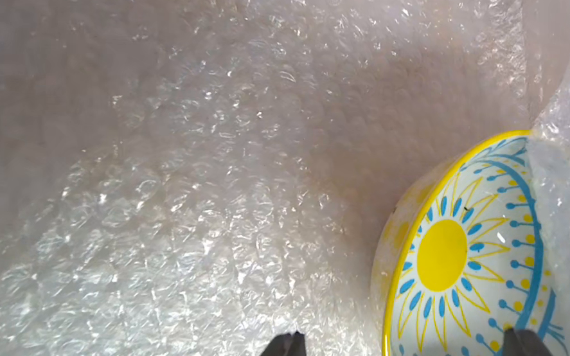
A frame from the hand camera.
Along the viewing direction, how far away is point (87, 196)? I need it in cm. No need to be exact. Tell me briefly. Measured from the camera, point (87, 196) is 16 centimeters away.
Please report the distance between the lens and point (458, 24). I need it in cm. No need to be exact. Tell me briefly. From where the picture was taken, point (458, 24) is about 19 centimeters away.
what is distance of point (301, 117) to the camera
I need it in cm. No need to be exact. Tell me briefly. The z-distance from the camera to point (301, 117) is 17 centimeters.
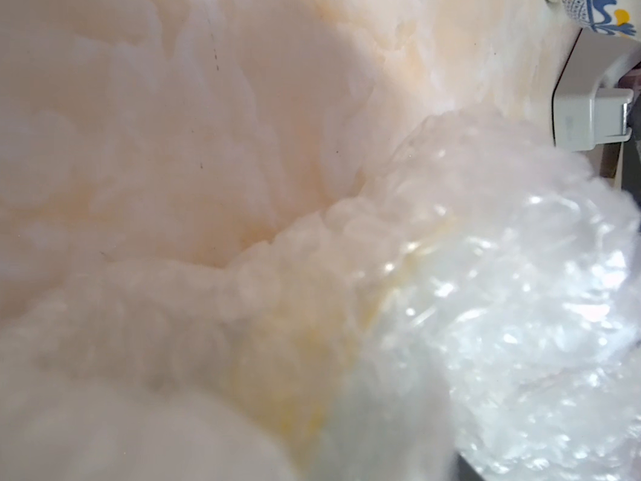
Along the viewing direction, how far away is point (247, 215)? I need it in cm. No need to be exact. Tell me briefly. Measured from the camera, point (247, 215) is 11 centimeters away.
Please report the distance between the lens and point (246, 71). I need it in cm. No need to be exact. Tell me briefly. From where the picture was taken, point (246, 71) is about 10 centimeters away.
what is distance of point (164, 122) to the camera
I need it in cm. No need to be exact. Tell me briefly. The z-distance from the camera to point (164, 122) is 9 centimeters.
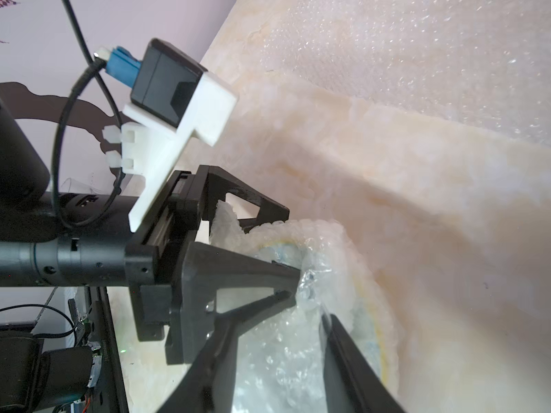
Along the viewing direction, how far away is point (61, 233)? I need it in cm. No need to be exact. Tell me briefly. Measured from the camera, point (61, 233) is 13 centimeters away.
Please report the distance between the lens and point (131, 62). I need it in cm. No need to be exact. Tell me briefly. From where the picture was taken, point (131, 62) is about 11 centimeters away.
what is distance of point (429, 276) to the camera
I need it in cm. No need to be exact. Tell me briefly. The z-distance from the camera to point (429, 276) is 16 centimeters.
